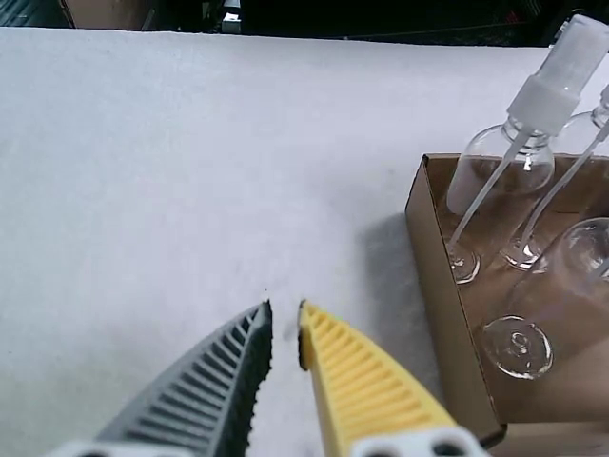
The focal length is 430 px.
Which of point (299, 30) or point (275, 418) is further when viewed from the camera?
point (299, 30)

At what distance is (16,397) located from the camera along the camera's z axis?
21.4 centimetres

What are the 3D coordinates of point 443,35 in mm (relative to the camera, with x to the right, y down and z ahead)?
(201, -277, 618)

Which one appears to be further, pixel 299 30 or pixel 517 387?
pixel 299 30

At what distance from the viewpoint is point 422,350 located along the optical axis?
240 millimetres

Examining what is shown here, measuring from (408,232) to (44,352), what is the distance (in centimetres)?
22.6

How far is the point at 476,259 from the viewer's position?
0.269 metres

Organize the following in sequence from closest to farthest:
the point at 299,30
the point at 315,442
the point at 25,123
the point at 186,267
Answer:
1. the point at 315,442
2. the point at 186,267
3. the point at 25,123
4. the point at 299,30

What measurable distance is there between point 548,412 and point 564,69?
17.1 centimetres

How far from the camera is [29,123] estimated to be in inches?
13.22

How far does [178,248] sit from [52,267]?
0.074 m

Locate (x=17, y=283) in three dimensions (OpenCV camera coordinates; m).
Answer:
(-0.168, 0.031, 0.253)

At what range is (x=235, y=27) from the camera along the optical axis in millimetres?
656

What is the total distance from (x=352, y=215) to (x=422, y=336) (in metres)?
0.094

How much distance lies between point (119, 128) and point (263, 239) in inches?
6.15

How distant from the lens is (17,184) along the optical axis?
0.298 metres

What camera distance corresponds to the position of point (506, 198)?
213mm

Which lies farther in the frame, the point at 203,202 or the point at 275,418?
the point at 203,202

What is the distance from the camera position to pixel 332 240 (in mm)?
284

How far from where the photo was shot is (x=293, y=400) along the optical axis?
222mm

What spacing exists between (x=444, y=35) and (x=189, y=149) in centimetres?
46.3

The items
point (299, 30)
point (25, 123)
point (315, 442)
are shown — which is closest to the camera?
point (315, 442)

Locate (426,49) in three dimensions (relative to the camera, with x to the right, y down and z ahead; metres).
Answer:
(0.120, -0.174, 0.419)
